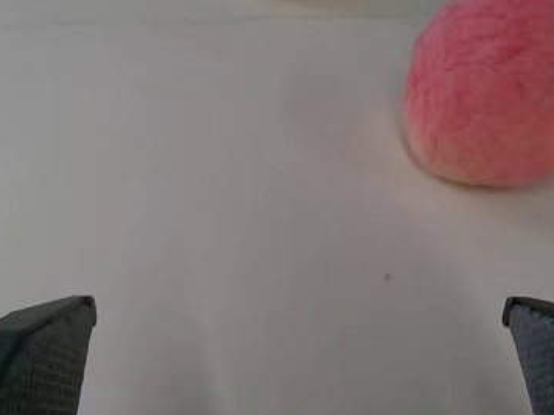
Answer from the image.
Q1. depth from camera for the spot at pixel <511, 136>
A1. about 20 cm

Q2. How far back from the lens is the spot at pixel <66, 330>?
A2. about 9 cm

Q3. Is distance camera to the spot at pixel <543, 126> smaller than 10 cm? (Y/N)
A3. N

Q4. How far away from the viewer does the spot at pixel <2, 364> sit?
A4. about 7 cm

Q5. What's the depth to the spot at pixel <500, 202>?
A5. about 22 cm

Q6. the camera and the spot at pixel <461, 34> less than 30 cm apart? (Y/N)
A6. Y

Q7. Estimate depth: the spot at pixel <548, 173>.
A7. about 22 cm

Q8. how far between the spot at pixel <66, 330> and the spot at pixel <500, 202>
A8. about 17 cm

